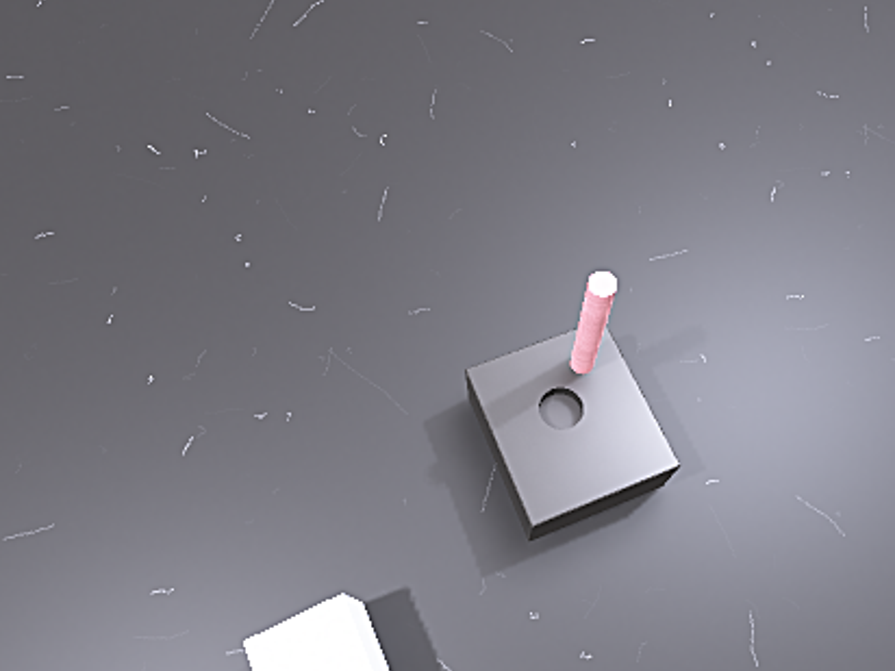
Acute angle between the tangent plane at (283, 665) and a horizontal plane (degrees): 0°
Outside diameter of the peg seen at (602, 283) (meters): 0.01m
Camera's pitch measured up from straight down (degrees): 28°
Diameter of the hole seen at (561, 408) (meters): 0.02m
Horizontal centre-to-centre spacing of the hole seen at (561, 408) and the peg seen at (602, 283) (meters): 0.02m
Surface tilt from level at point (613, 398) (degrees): 0°
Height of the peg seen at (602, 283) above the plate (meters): 0.06m
